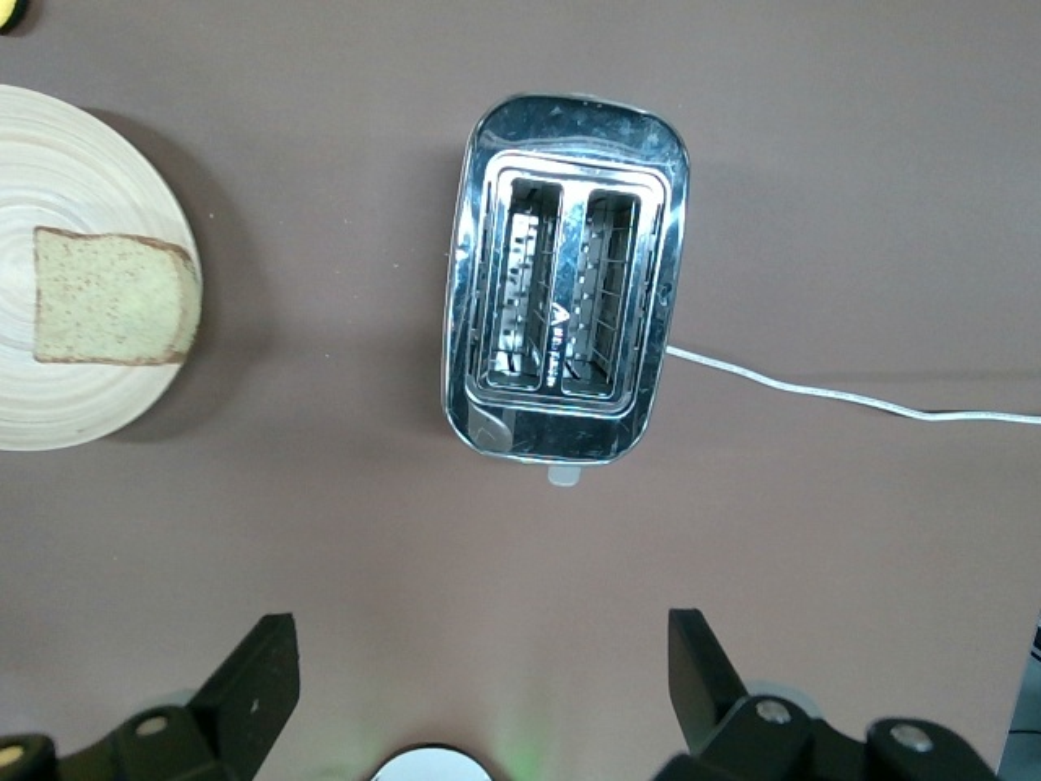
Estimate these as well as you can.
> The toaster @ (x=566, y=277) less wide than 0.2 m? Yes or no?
yes
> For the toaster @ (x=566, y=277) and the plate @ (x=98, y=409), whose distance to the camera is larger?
the plate
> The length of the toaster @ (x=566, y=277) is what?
0.245 m
